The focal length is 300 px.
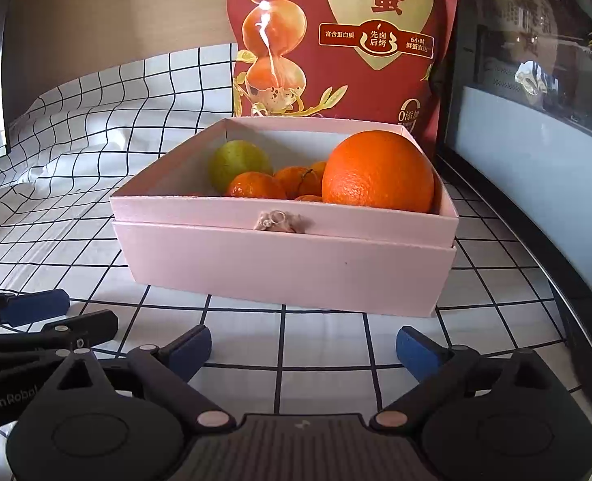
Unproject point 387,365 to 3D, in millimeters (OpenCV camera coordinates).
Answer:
(47, 64, 141)

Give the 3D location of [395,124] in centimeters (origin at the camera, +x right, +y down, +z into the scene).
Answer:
(10.0, -12.0, 28.2)

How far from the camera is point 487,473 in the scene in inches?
1.27

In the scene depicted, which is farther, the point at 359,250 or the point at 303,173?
the point at 303,173

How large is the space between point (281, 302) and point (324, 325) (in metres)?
0.031

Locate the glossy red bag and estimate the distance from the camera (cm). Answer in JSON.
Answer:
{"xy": [340, 46], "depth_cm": 26.1}

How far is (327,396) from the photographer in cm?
12.8

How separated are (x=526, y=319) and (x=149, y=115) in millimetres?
489

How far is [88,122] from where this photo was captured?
36.2 cm

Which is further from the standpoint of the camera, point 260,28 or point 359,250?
point 260,28

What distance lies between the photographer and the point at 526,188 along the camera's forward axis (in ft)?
0.625

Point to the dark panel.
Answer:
(543, 87)

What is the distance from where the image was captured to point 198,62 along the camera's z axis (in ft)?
1.220

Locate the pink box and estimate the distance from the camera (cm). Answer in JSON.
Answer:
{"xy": [283, 269], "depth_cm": 16.3}

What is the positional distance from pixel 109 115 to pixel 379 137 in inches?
15.95

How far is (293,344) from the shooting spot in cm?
15.4

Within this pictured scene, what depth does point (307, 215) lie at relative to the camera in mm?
144

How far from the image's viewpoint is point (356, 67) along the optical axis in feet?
0.881

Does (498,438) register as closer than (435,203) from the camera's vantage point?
Yes

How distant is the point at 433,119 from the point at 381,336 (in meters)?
0.255
